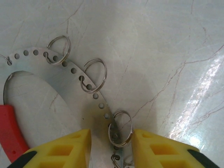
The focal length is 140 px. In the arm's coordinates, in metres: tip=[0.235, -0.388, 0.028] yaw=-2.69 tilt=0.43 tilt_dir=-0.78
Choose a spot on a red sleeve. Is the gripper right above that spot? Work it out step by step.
Red sleeve: pixel (9, 131)
Going straight down, the gripper lands at: (112, 132)
Offset right in the image: about -0.084 m
Offset up in the image: about -0.003 m
Image right, in the arm's axes = (cos(yaw), sin(yaw)) = (cos(-2.69), sin(-2.69)) = (-0.900, -0.436)
Image up, in the arm's axes = (-sin(yaw), cos(yaw)) = (0.436, -0.900)
Move = offset right * image right + offset up * image up = -0.084 * (-0.900, -0.436) + (-0.003) * (0.436, -0.900) = (0.074, 0.039) m
Goal = tip + move = (0.235, -0.388) + (0.074, 0.039) = (0.309, -0.349) m
Distance to move = sqrt(0.074^2 + 0.039^2) = 0.084 m
Lined up (within 0.02 m)? 0.084 >= 0.02, so no
